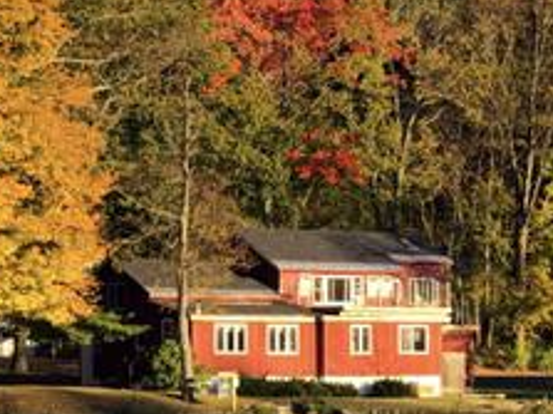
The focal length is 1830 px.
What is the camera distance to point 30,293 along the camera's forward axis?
5665 cm

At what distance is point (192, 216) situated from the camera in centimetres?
6598

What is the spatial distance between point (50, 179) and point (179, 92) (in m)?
10.3

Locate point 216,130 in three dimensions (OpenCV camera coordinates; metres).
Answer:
(-2.31, -3.01, 72.57)

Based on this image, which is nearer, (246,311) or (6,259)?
(6,259)

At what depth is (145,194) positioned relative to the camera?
67.9 meters

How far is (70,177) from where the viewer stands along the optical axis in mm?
57615

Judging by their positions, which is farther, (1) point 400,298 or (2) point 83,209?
(1) point 400,298

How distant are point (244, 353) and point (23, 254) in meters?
13.6

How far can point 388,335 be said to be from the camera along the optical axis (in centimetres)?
7151

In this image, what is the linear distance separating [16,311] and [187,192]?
7.89m

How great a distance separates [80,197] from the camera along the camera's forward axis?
192ft

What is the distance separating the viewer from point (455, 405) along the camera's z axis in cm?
6420

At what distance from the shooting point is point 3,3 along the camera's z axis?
57550mm

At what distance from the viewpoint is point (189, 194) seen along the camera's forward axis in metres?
65.3

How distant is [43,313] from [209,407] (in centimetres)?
655

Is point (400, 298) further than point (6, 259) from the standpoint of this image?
Yes

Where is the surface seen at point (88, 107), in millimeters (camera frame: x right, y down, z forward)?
(-6190, -3269, 61474)

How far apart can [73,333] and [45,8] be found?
11.3 meters

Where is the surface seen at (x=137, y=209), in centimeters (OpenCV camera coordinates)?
(-528, 10, 7090)

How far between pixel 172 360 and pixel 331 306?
27.6 ft
